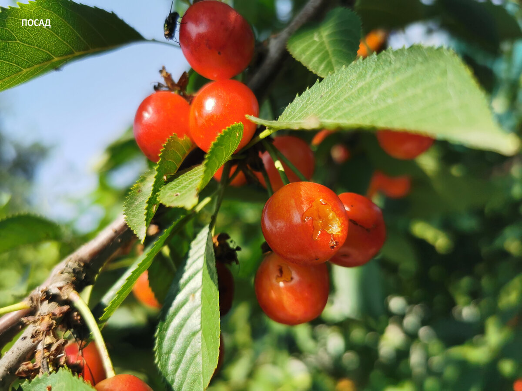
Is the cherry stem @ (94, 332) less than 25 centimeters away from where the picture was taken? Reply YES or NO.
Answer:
YES
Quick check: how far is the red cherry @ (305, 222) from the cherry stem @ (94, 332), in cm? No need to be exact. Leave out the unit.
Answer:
6
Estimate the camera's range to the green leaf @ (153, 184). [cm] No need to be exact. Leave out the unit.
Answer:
11
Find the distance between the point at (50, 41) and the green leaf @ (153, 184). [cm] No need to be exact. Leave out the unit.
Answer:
6
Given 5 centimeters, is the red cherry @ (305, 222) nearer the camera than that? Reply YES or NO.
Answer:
NO
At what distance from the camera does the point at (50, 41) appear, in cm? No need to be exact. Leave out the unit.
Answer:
14
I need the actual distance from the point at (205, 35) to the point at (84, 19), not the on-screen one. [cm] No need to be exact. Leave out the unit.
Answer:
4
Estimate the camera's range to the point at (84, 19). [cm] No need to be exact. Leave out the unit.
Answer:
14
